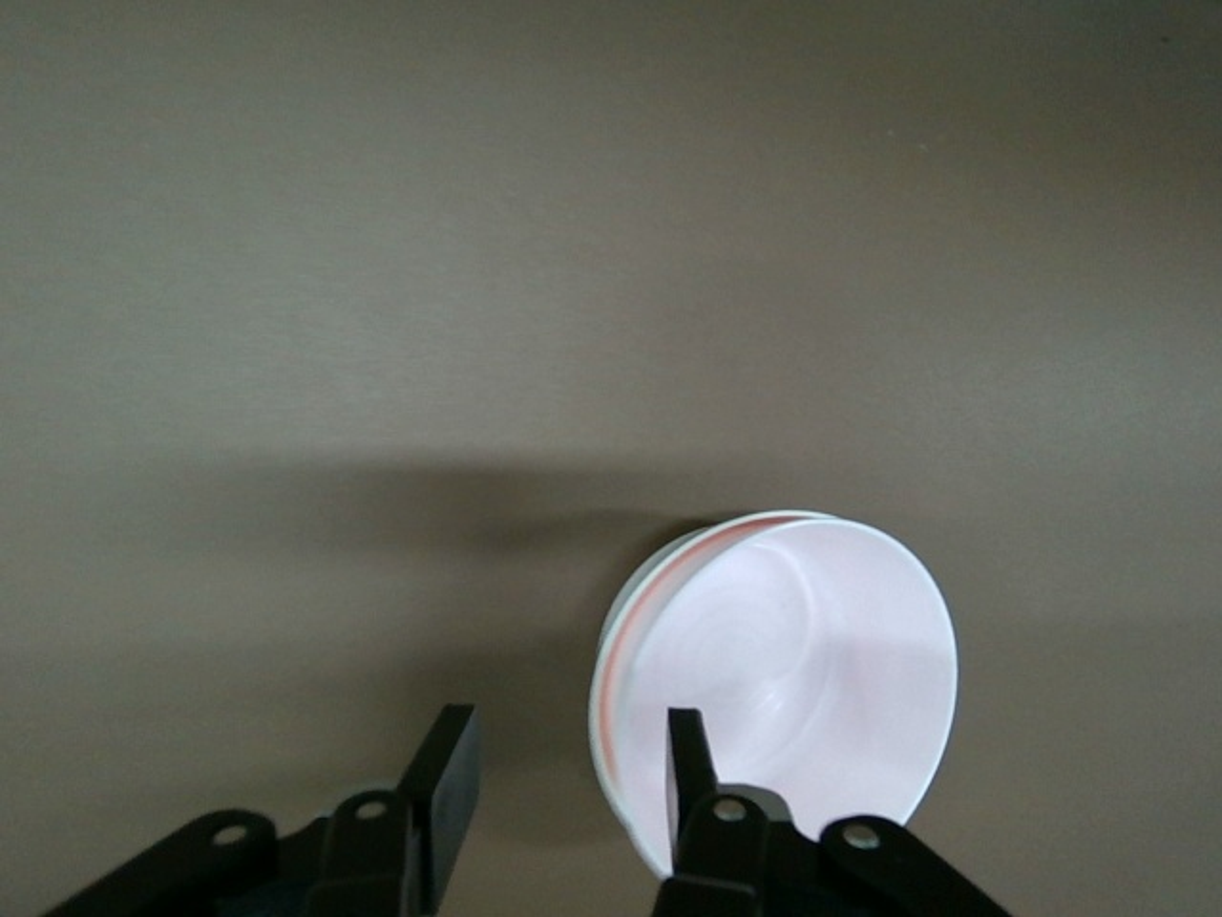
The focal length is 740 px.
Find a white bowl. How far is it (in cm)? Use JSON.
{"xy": [795, 625], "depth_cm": 27.1}
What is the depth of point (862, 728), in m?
0.262
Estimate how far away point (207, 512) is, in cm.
23.0
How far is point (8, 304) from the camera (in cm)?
21.3
